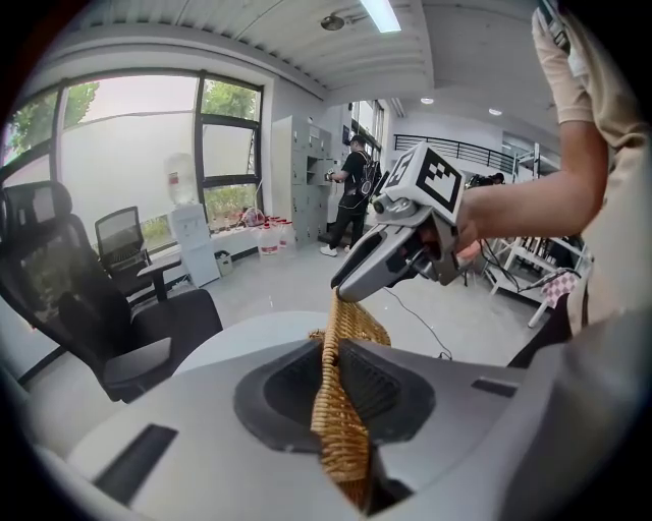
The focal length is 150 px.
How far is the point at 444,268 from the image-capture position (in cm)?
16.1

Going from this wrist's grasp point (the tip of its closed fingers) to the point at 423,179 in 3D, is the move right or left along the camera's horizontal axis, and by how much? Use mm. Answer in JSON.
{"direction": "right", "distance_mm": 86}

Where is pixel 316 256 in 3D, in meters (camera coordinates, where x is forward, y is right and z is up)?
(2.278, -0.173, 0.066)

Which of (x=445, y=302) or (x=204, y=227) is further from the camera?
(x=445, y=302)

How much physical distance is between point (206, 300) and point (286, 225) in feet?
5.134

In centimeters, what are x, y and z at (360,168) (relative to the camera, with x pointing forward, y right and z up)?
(175.6, 41.2, 119.3)

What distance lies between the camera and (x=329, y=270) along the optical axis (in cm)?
198.8

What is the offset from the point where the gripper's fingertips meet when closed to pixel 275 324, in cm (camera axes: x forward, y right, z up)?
(24.0, -13.7, -10.2)

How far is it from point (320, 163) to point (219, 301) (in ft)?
7.724

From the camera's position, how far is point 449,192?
0.126 metres

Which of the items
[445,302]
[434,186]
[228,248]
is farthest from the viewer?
[228,248]

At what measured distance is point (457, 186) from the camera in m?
0.125

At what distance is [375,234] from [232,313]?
1.480 meters

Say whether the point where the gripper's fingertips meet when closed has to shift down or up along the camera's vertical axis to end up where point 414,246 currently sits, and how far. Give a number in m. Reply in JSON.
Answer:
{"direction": "up", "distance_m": 0.070}

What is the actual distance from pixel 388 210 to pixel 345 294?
0.388ft

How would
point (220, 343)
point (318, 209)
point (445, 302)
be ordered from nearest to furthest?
1. point (220, 343)
2. point (445, 302)
3. point (318, 209)

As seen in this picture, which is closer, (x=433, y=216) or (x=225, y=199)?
(x=433, y=216)

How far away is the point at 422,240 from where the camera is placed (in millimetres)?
157

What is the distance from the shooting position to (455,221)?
12.8 centimetres

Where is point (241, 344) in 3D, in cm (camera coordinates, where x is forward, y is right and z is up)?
(28.9, -19.1, -18.5)

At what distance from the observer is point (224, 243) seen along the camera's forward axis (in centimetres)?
181.6

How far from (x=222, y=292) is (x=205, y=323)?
1.080m

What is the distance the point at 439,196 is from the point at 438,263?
76mm

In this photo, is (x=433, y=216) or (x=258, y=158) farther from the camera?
(x=258, y=158)

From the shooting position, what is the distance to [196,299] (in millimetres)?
636

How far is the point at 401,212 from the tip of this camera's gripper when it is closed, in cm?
14.1

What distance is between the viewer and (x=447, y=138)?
14.188ft
